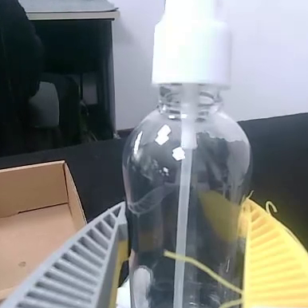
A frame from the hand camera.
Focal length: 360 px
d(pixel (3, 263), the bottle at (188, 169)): 30.2 cm
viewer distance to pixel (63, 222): 39.6 cm
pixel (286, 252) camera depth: 9.6 cm
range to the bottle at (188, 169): 10.1 cm
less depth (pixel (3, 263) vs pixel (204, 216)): pixel (204, 216)
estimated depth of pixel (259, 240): 10.3 cm
